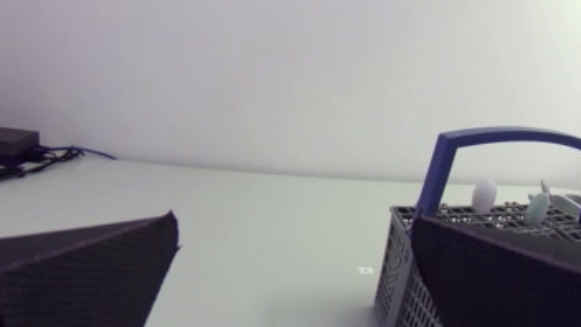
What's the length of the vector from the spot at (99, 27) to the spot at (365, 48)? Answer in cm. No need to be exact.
58 centimetres
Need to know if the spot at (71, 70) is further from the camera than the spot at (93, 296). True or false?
True
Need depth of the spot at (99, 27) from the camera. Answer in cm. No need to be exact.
70 centimetres
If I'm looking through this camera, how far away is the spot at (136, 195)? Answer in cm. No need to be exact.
61 centimetres
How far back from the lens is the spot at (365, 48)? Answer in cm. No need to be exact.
75 centimetres
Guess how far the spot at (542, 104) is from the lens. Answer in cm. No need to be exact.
81 centimetres
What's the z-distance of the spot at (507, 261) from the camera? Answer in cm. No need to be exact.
6 centimetres
